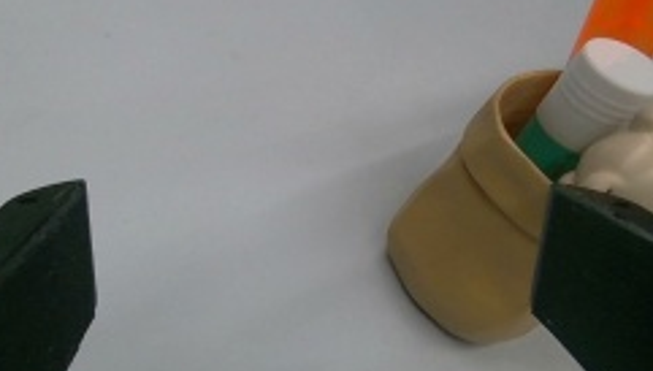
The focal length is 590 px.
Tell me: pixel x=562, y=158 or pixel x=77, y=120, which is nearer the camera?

Pixel x=562, y=158 is closer.

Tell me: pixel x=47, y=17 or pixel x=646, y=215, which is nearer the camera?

Pixel x=646, y=215 is closer.

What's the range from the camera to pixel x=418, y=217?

Approximately 22.3 centimetres.

